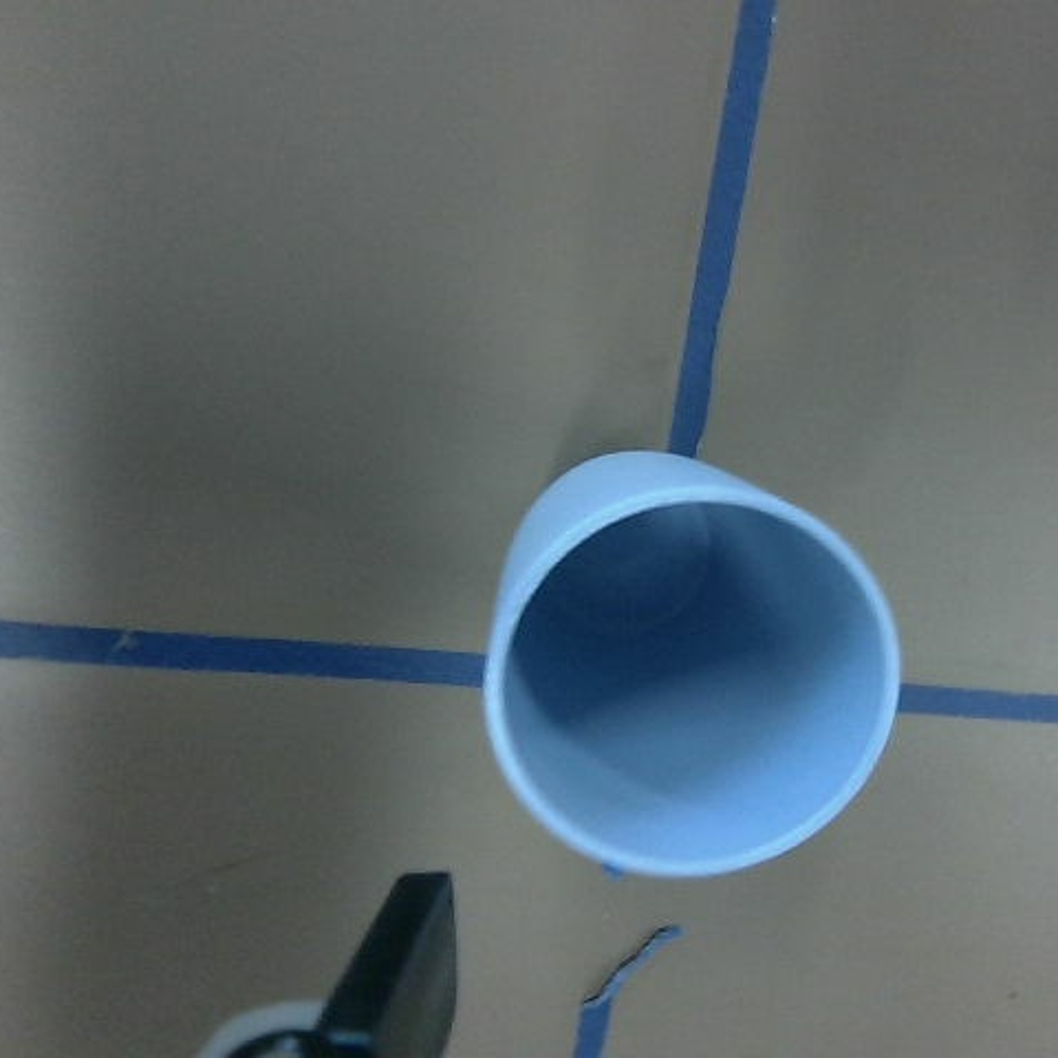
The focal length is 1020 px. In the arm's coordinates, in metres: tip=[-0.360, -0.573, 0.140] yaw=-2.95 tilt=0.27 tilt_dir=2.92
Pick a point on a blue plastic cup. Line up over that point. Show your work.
Blue plastic cup: pixel (664, 600)
Spot straight below the gripper: (602, 638)
Offset right in the picture ≈ 0.020 m
Offset up in the picture ≈ 0.007 m
Picture right, in the arm's axes = (cos(yaw), sin(yaw)) = (cos(-2.95), sin(-2.95)) = (-0.982, -0.190)
Picture up, in the arm's axes = (-sin(yaw), cos(yaw)) = (0.190, -0.982)
Move = offset right × picture right + offset up × picture up = 0.020 × (-0.982, -0.190) + 0.007 × (0.190, -0.982) = (-0.018, -0.011) m
New position = tip + move = (-0.360, -0.573) + (-0.018, -0.011) = (-0.378, -0.584) m
Length of the move = √((-0.018)² + (-0.011)²) = 0.021 m
Already lined up (within 0.02 m)? 0.021 ≥ 0.02, so no
